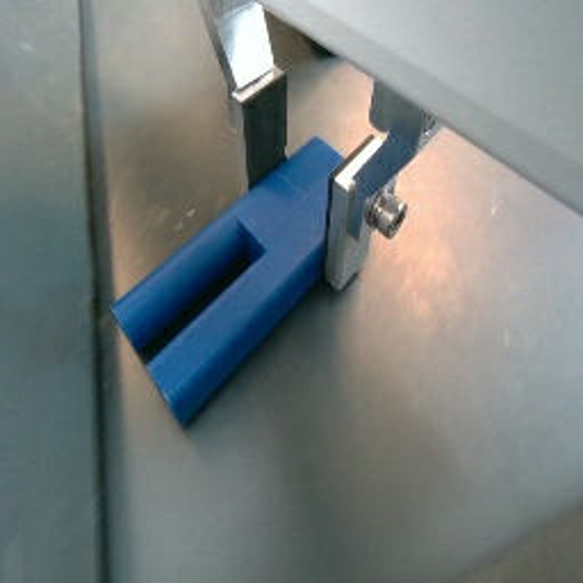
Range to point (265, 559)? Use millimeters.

100mm

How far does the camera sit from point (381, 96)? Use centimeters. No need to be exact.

11cm

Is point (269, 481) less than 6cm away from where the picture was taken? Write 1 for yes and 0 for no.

0

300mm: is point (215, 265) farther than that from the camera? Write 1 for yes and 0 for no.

0

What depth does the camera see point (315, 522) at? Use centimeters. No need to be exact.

10cm

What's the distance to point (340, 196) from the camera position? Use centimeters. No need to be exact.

12cm

